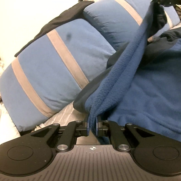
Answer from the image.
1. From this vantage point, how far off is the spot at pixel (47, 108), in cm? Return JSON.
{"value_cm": 40.3}
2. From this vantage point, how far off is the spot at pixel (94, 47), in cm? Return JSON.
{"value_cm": 38.3}
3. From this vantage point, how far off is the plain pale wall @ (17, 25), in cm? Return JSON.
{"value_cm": 53.5}
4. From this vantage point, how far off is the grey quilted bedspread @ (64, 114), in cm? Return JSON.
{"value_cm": 39.6}
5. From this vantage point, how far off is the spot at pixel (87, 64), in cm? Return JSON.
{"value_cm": 38.7}
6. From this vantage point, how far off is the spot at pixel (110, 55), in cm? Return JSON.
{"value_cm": 39.0}
